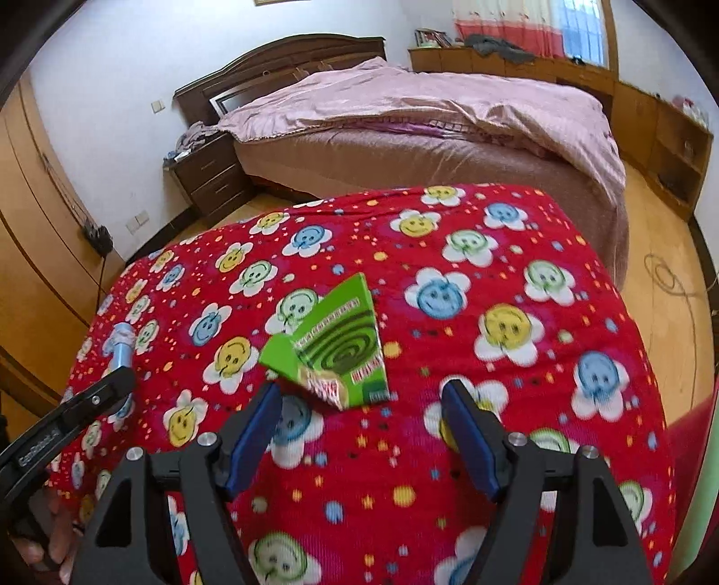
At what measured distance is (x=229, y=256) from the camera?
0.231 metres

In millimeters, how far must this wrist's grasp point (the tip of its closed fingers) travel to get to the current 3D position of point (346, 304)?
45

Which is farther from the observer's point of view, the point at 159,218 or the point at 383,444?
the point at 159,218

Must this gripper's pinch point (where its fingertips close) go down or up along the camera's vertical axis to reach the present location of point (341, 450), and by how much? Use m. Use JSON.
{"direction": "down", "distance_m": 0.025}

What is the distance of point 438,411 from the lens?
11.4cm

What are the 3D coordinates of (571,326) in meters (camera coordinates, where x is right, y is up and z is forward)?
(0.117, -0.007, 0.120)

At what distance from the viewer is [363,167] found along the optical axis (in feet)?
2.706

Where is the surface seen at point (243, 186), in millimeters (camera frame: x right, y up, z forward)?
(-762, 820, 1545)

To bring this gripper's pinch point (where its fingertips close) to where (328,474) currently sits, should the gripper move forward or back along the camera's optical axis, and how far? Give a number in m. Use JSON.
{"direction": "back", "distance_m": 0.022}

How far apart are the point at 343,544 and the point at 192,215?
7.100ft

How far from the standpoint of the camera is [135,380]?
13.8 centimetres

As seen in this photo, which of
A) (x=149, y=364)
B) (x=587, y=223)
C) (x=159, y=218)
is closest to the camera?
(x=149, y=364)

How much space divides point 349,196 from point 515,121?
1.705ft

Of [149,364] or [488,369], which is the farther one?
[149,364]

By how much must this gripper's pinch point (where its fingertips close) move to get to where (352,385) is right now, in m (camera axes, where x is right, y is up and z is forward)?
(-0.005, 0.002, -0.001)

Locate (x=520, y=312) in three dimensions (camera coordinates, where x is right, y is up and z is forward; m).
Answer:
(0.088, 0.000, 0.134)

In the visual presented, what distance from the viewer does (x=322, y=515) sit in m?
0.095

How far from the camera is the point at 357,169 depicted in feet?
2.790

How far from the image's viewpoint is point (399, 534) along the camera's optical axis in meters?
0.085

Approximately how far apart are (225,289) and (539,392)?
0.223 meters

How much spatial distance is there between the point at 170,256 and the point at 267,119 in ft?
4.470

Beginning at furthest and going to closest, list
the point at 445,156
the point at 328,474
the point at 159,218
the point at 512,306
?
the point at 159,218 → the point at 445,156 → the point at 512,306 → the point at 328,474

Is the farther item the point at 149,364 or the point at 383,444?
the point at 149,364

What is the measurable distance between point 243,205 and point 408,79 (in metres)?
1.355

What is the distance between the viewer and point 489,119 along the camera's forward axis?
486 mm

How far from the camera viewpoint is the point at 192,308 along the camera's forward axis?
20.0 cm

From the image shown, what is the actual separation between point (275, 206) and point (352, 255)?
1.459 meters
